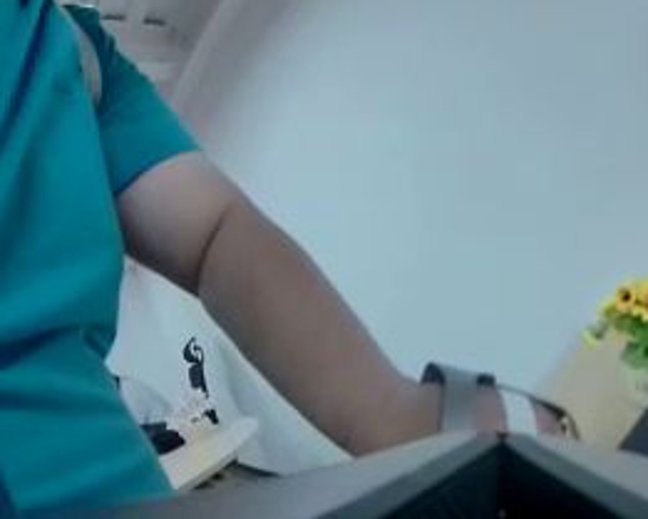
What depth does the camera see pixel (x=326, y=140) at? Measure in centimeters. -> Its depth is about 133.4 centimeters.
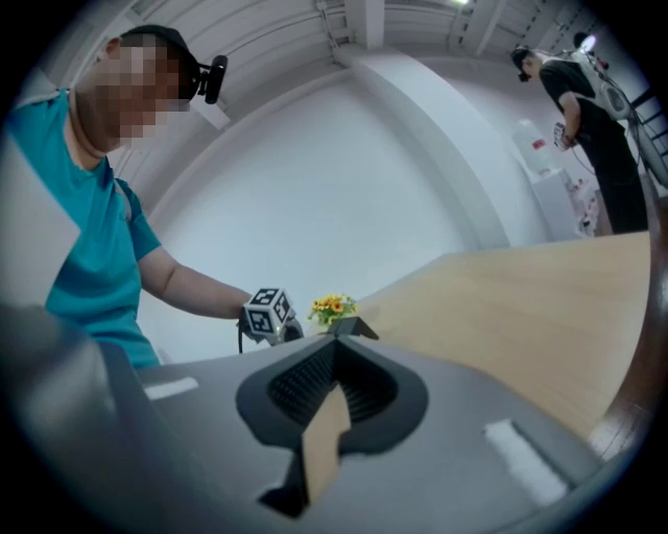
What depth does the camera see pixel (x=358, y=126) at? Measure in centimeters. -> Its depth is about 93.1 centimeters.
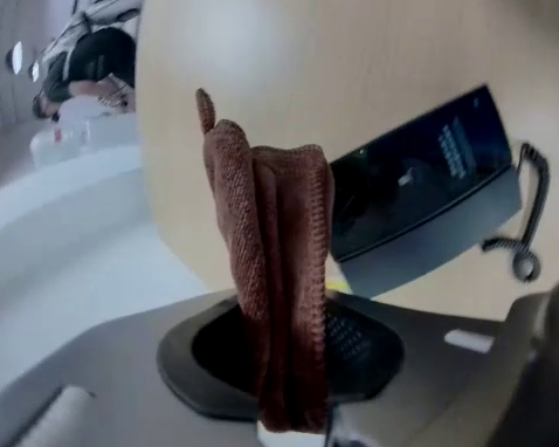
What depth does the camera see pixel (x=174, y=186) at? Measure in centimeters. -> Its depth is about 41.9 centimeters.
